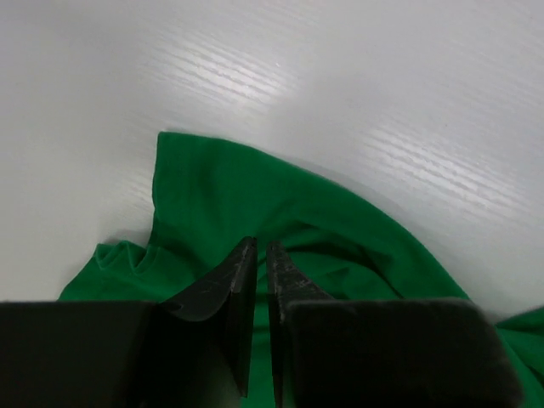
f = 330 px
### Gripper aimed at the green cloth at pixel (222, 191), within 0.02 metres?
no

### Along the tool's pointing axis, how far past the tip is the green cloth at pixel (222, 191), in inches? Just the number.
2.0

